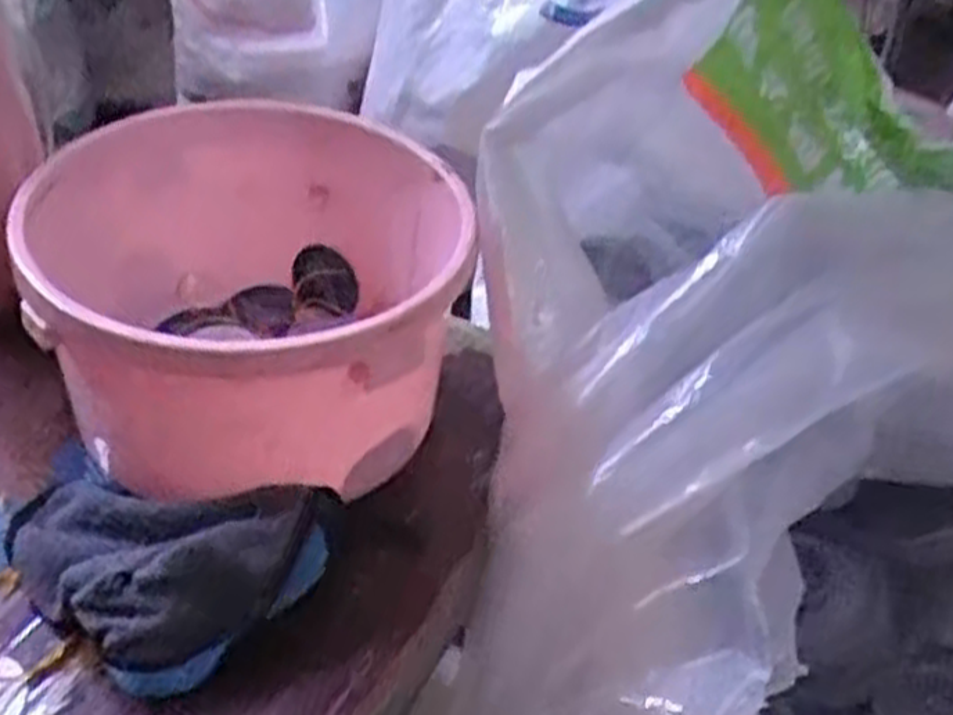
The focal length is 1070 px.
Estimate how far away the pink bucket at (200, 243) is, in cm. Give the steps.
Edge pixels: (9, 261), (476, 261)
Actual size ≈ 25.3 cm
Apparent size = 476 − 9 = 467 px
Distance from the camera = focal length × actual size / apparent size = 1070 × 25.3 / 467 = 58.0 cm
